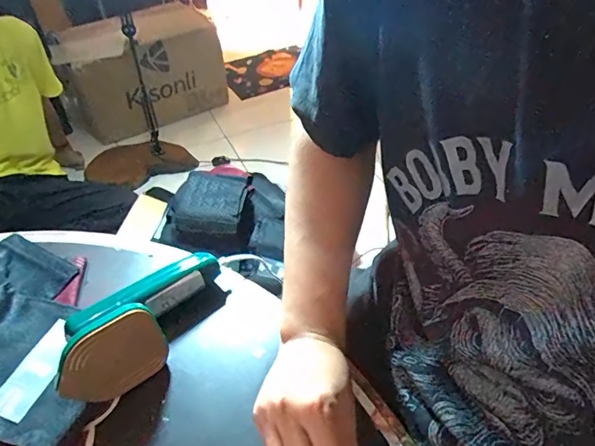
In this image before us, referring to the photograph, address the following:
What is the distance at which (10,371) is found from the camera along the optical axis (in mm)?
444

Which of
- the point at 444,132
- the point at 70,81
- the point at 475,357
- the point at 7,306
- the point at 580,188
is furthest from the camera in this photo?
the point at 70,81

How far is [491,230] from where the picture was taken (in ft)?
0.902

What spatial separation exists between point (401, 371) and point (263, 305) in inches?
6.82

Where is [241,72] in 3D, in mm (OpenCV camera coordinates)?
(-264, -706, 2071)

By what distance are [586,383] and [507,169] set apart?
0.431 feet

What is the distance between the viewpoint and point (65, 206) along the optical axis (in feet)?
4.003

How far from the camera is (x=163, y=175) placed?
4.969ft

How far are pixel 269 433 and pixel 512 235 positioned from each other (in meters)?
0.224

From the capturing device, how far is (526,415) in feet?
1.025

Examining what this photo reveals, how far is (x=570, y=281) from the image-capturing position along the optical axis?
9.56 inches

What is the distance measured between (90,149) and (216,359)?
147.2cm

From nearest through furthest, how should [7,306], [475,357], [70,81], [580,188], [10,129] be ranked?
[580,188] < [475,357] < [7,306] < [10,129] < [70,81]

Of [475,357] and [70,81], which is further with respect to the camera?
[70,81]

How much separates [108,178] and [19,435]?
3.777ft

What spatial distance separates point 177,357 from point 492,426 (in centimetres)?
29.5

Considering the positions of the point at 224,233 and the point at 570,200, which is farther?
the point at 224,233

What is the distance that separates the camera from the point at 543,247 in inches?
9.86

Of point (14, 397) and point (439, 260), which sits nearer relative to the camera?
point (439, 260)

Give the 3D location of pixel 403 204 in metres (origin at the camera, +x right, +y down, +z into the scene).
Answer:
(0.084, -0.014, 0.350)

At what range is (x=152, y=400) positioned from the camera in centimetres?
42.2

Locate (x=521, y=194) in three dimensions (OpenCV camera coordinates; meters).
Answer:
(0.120, -0.016, 0.237)

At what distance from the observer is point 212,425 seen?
0.409 metres
